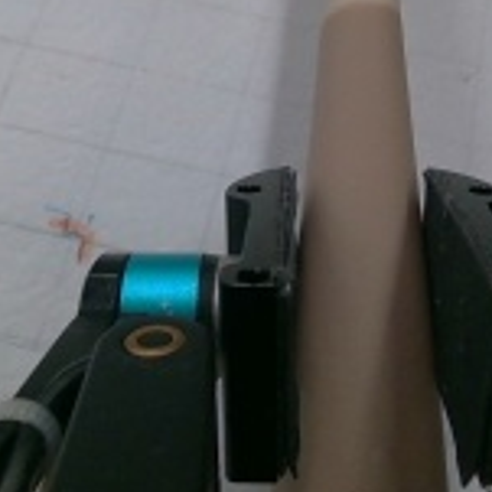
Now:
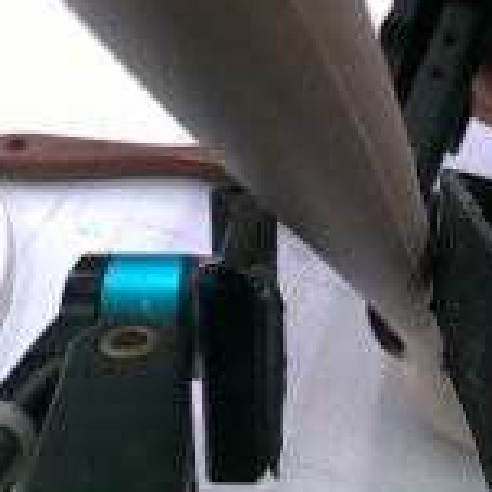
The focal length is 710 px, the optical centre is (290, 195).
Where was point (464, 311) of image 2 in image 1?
on the gripper
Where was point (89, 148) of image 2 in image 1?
out of view
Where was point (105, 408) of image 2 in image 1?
on the gripper
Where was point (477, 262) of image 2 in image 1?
on the gripper
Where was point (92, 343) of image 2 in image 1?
on the gripper
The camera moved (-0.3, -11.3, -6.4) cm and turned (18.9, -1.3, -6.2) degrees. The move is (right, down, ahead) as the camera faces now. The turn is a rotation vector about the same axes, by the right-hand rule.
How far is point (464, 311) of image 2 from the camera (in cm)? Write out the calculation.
Match in image 1: it moves with the camera, so can't triangulate
Depth ~ 9.8 cm
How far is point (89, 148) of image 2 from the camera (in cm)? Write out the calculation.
Match in image 1: out of view, so can't triangulate
Depth ~ 32.7 cm
